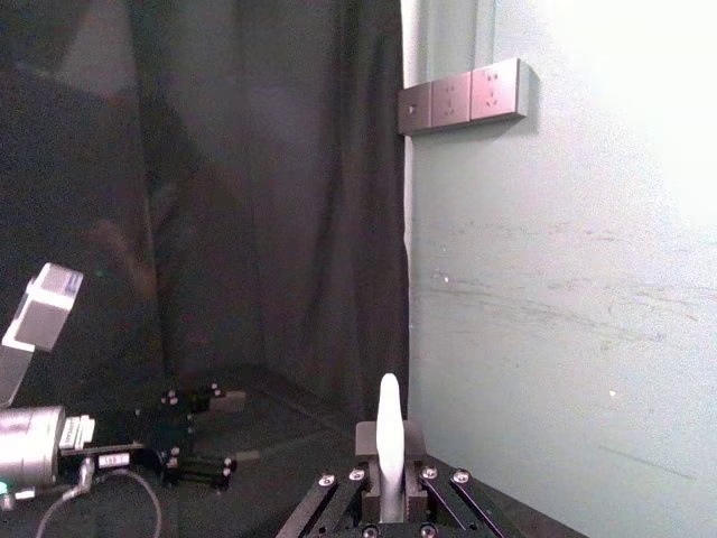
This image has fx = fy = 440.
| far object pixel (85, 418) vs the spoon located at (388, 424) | pixel (85, 418) |
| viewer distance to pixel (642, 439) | 0.652 m |
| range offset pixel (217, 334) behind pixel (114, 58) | 0.160 m |
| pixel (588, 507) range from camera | 0.716 m |
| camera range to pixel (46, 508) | 0.460 m |
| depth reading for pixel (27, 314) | 0.278 m |
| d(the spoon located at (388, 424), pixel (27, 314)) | 0.258 m |
